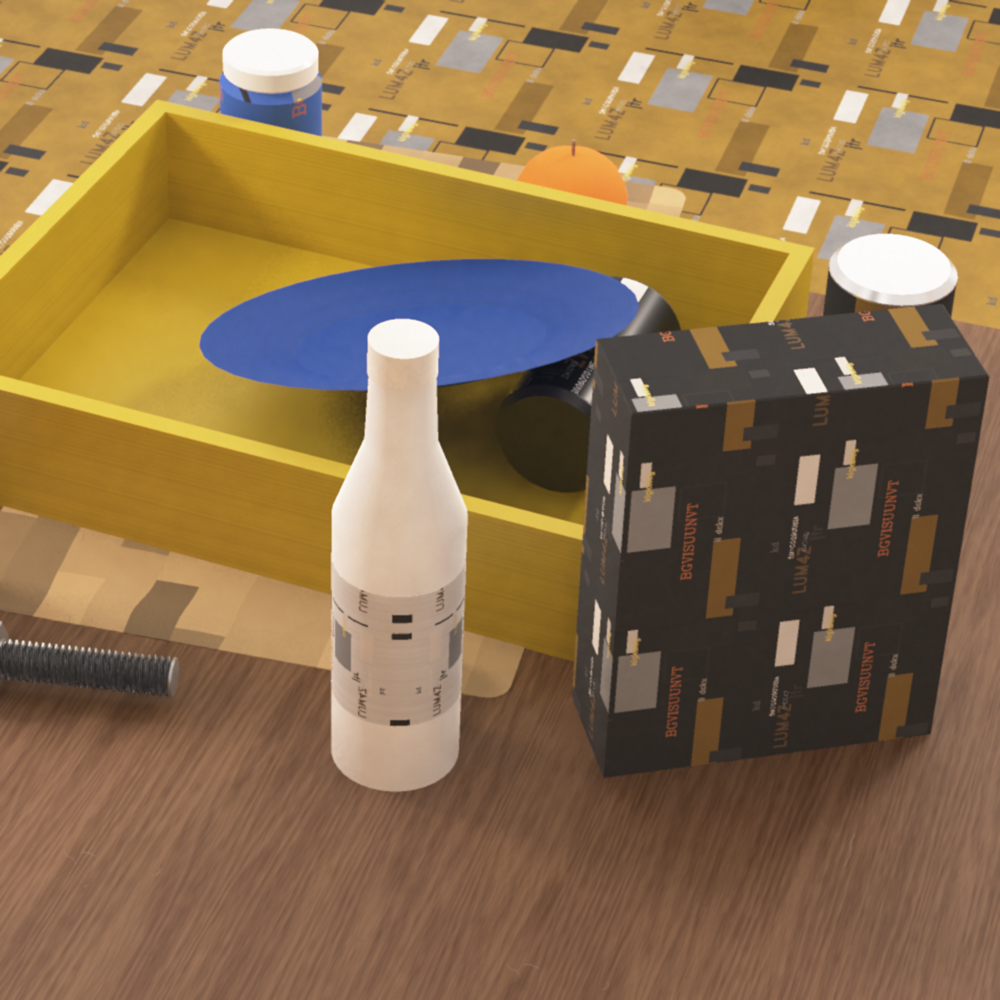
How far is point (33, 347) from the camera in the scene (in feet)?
5.293

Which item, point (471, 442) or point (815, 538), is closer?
point (815, 538)

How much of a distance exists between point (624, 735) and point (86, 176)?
50.1cm

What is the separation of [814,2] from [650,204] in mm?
1785

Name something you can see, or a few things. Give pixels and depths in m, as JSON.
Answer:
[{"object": "bottle", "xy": [398, 579], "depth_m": 1.281}, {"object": "plate", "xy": [445, 295], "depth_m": 1.618}]

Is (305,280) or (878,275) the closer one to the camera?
(878,275)

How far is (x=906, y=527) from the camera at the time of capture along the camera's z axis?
1318 mm

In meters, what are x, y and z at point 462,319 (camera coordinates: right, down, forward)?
(-0.020, -0.097, 1.582)

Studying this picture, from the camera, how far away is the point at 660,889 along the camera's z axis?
1310 millimetres

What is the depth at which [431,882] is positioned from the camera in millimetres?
1308

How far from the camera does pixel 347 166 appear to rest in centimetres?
168.0

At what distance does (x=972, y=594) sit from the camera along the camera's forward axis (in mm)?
1489

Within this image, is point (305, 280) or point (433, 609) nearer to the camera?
point (433, 609)

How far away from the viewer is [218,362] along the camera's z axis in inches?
59.21

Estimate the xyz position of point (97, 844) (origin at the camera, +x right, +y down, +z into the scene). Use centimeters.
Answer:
(-18.1, 15.5, 132.0)

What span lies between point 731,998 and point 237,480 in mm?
373

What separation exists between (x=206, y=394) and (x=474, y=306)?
0.154 m

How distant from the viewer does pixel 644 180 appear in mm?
3148
